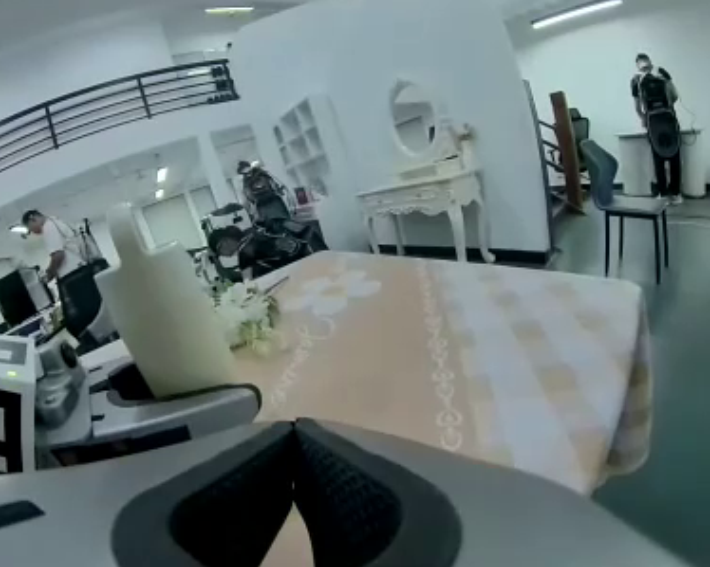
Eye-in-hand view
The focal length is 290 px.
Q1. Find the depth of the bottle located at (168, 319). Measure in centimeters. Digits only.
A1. 13.6

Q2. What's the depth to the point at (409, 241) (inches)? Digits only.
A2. 113.8

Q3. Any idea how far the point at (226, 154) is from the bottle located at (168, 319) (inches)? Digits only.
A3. 200.8

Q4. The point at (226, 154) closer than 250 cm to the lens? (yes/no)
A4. No

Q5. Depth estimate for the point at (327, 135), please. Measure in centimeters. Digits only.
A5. 288.0

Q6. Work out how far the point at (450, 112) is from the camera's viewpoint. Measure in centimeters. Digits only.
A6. 199.8

